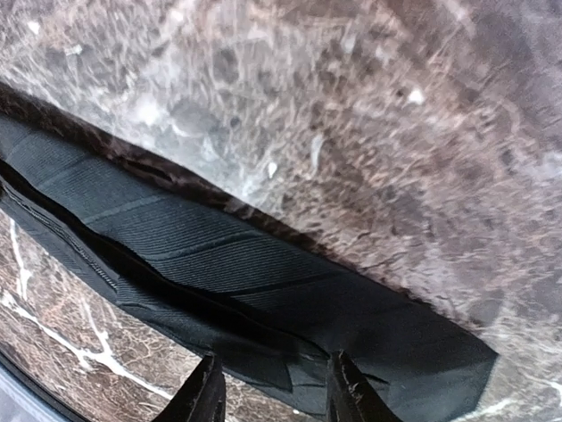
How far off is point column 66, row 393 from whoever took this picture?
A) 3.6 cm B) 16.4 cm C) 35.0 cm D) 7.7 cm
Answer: B
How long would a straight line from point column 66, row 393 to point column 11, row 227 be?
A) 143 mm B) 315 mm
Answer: A
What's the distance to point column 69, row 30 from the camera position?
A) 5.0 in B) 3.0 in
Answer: B
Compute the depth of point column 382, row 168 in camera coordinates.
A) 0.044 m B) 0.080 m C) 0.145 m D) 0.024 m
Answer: B
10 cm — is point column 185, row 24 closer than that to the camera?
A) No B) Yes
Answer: B
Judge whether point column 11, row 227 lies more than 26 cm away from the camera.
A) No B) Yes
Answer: A
